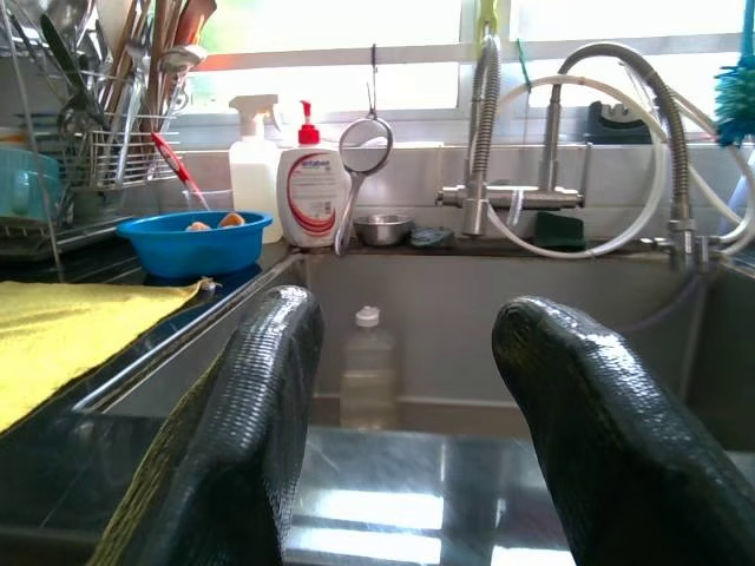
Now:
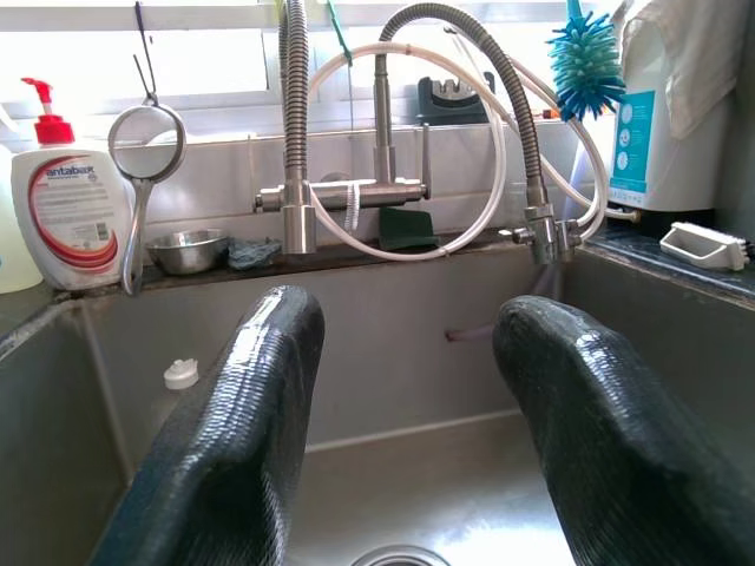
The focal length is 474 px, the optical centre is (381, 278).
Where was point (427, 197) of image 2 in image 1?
[582, 206]
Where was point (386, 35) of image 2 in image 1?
[563, 69]
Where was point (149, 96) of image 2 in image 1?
[371, 111]
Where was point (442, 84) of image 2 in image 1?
[612, 107]
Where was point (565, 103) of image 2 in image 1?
[724, 131]
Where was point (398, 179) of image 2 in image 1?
[557, 188]
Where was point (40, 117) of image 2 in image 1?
[302, 125]
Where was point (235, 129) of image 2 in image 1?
[429, 138]
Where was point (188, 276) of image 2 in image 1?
[379, 247]
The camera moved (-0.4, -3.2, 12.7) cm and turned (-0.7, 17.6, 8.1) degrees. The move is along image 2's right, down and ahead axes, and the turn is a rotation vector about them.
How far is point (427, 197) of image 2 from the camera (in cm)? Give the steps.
In image 1: (582, 206)
Lens distortion: small
Corrected for the turn = (582, 206) rotated by (0.7, -17.6, -8.1) degrees = (415, 190)
Parallax in x = 415 - 427 = -12 px
Pixels from centre = 415 - 381 = 34 px
Depth = (focal length * move right - pixels from centre * move ahead) / parallax = (474 * (-0.4) - 34 * 12.7) / (-12) = (-189.6 - 431.8) / (-12) = -621.4 / (-12) = 51.8 cm
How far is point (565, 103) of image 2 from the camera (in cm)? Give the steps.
In image 1: (724, 131)
Lens distortion: small
Corrected for the turn = (724, 131) rotated by (0.7, -17.6, -8.1) degrees = (519, 115)
Parallax in x = 519 - 565 = -46 px
Pixels from centre = 519 - 381 = 138 px
Depth = (focal length * move right - pixels from centre * move ahead) / parallax = (474 * (-0.4) - 138 * 12.7) / (-46) = (-189.6 - 1752.6) / (-46) = -1942.2 / (-46) = 42.2 cm
